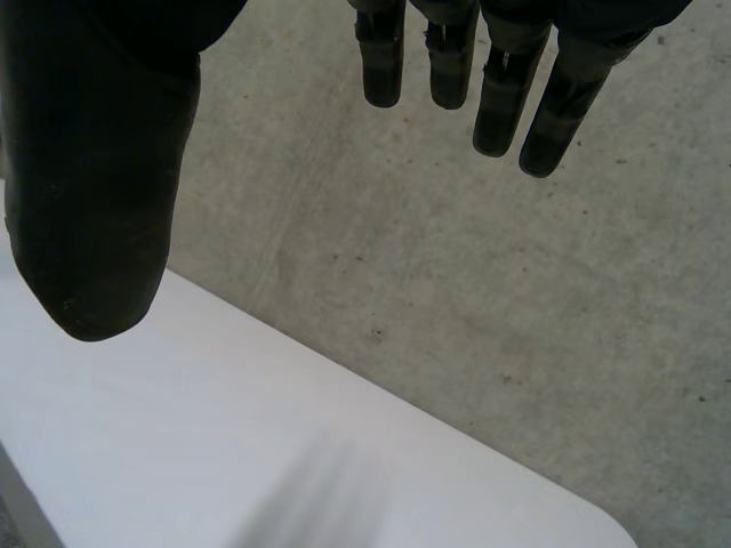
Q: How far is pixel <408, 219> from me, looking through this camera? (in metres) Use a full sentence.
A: In camera coordinates, pixel <408, 219> has a depth of 0.670 m.
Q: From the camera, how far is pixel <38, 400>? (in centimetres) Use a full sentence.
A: Relative to the camera, pixel <38, 400> sits at a depth of 38.8 cm.
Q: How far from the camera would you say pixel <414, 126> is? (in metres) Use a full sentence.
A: Measured from the camera, pixel <414, 126> is 0.650 m away.
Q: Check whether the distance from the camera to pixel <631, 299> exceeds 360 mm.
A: yep
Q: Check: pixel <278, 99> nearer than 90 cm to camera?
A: yep
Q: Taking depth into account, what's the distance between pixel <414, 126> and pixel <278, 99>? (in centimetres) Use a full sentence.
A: Pixel <414, 126> and pixel <278, 99> are 21.6 cm apart.
